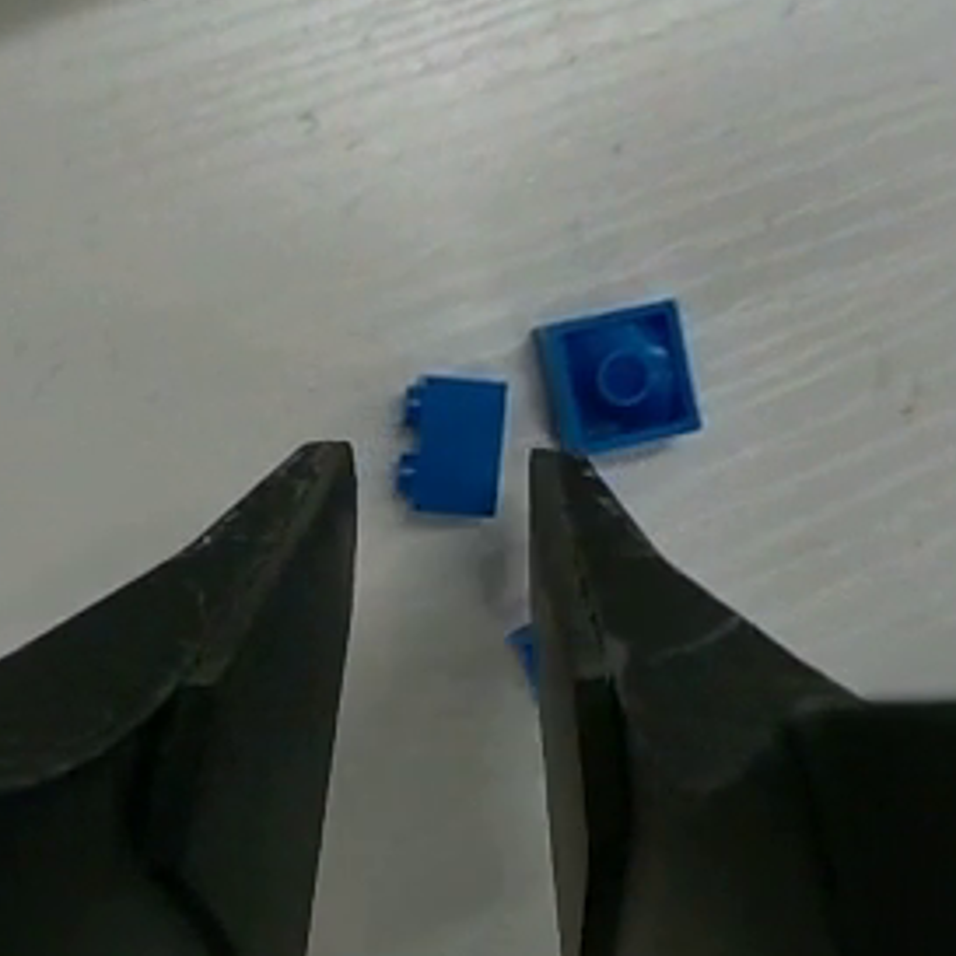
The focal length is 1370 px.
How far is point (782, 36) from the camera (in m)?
0.170
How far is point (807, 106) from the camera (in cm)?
17.1
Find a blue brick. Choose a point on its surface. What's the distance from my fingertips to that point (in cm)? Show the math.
Where the fingertips would meet: at (458, 477), depth ≈ 14.9 cm
Blue brick: at (618, 369), depth ≈ 16.0 cm
Ahead = object depth − fingertip depth = 16.0 − 14.9 = 1.1 cm
Right of the fingertips ≈ 1.8 cm
Down from the fingertips ≈ -1.1 cm
Distance = √(ahead² + right² + down²) = √(1.1² + 1.8² + (-1.1)²) = 2.4 cm
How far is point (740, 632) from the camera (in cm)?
9.4
